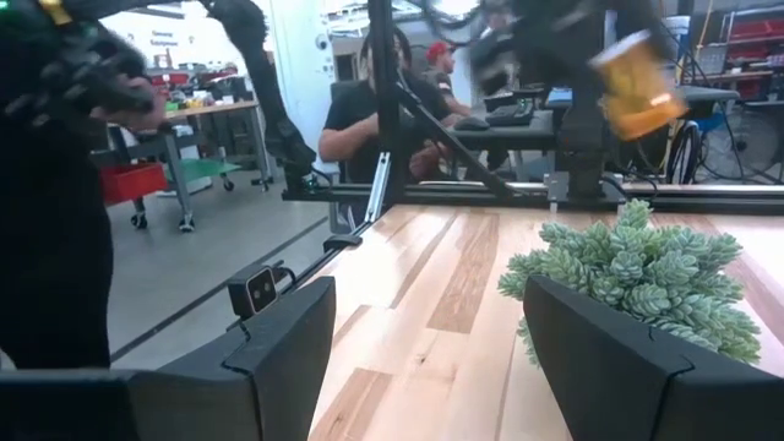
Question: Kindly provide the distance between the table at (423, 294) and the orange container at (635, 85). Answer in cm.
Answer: 30.5 centimeters

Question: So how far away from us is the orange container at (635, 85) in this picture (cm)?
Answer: 28.0 centimeters

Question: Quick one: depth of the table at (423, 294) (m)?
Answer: 0.482 meters

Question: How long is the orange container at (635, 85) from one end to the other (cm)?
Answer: 6.7 centimeters

